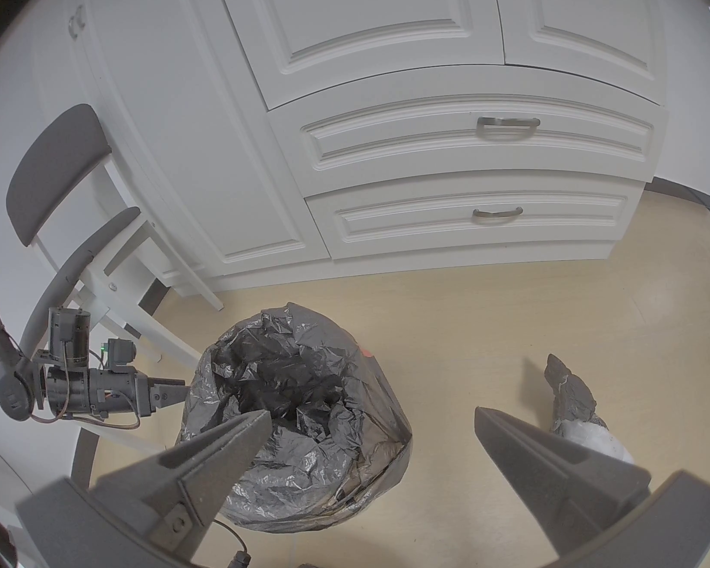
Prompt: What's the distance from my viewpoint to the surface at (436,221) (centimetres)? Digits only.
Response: 45.9

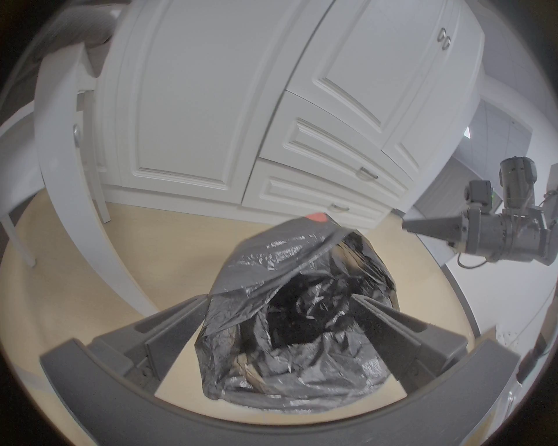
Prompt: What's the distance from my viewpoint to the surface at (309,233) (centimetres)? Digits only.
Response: 14.4

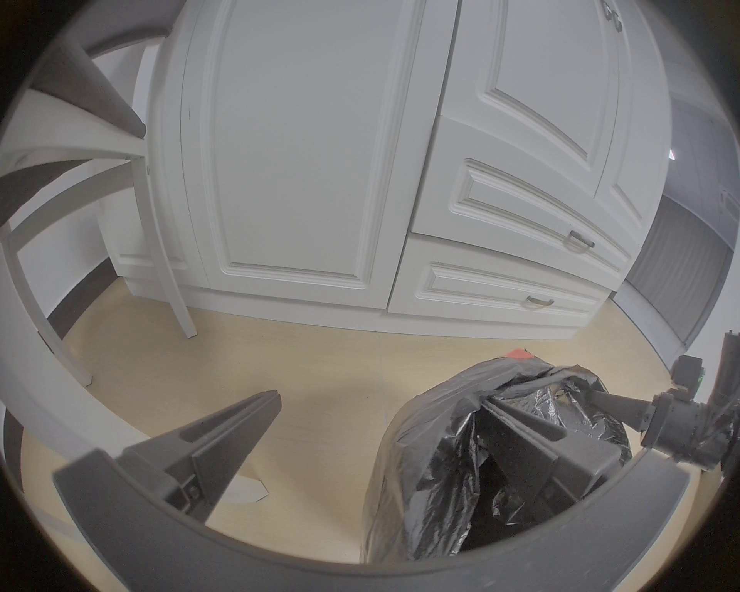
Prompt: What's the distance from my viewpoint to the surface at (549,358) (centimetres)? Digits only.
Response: 49.3

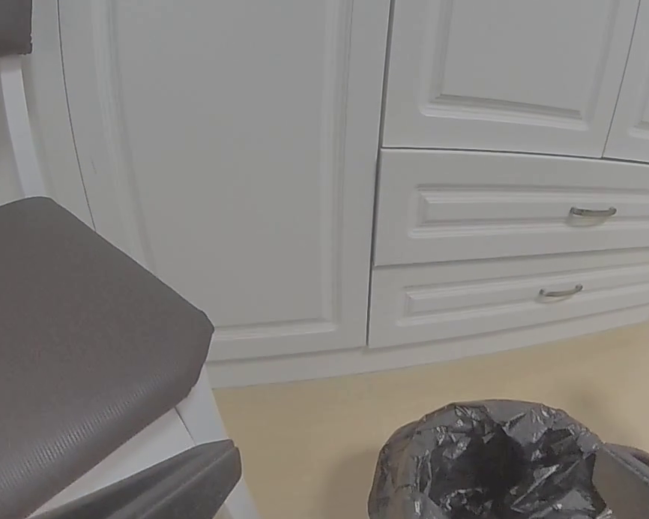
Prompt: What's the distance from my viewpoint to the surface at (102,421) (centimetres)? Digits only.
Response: 16.8

